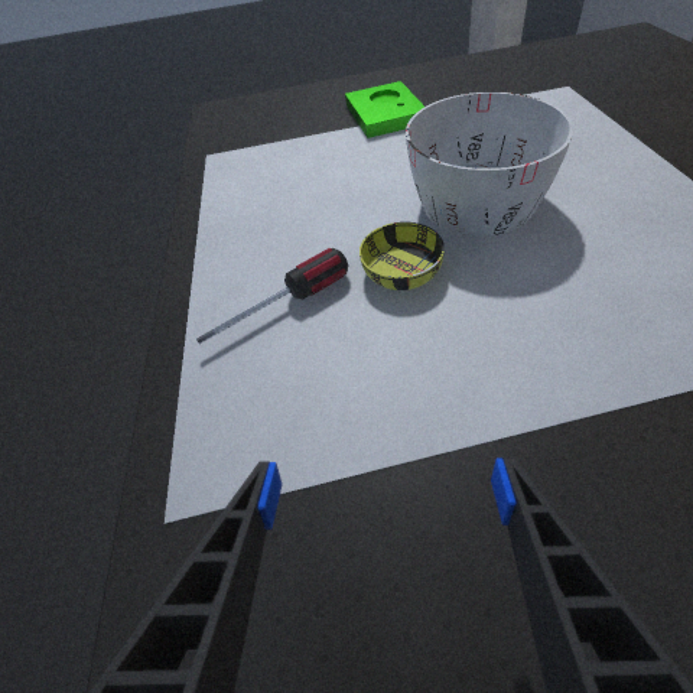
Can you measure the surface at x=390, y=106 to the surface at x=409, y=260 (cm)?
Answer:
22.1
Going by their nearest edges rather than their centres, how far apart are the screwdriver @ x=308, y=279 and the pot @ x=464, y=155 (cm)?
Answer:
7.1
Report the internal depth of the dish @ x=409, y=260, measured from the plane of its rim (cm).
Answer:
1.3
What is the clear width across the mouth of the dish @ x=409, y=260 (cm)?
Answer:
5.2
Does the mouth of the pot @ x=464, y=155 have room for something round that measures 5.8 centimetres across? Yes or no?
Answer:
Yes
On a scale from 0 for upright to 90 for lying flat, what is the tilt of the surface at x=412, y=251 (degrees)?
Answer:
90
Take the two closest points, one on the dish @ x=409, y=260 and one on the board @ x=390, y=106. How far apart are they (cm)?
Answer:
16.2
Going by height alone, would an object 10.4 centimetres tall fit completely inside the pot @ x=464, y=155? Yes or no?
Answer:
No
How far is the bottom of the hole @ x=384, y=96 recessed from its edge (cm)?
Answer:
0.5
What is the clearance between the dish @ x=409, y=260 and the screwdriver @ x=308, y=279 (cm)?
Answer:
0.9
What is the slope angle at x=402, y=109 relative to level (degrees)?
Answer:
1
